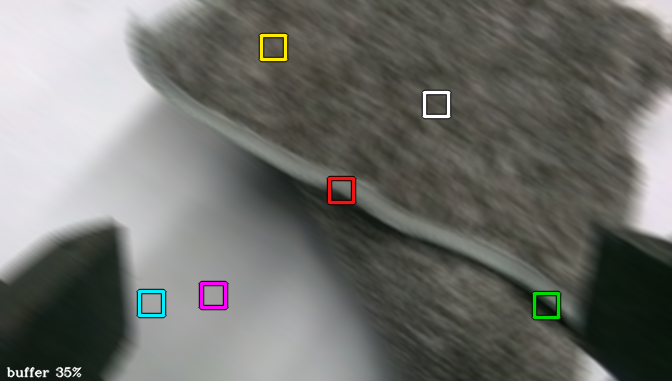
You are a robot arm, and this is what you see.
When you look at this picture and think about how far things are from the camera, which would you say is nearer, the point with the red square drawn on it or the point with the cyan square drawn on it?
The point with the red square drawn on it.
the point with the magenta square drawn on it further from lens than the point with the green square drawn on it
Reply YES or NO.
YES.
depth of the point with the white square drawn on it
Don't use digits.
Fourteen centimetres.
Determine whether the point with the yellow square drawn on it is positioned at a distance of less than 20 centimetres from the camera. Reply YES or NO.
YES.
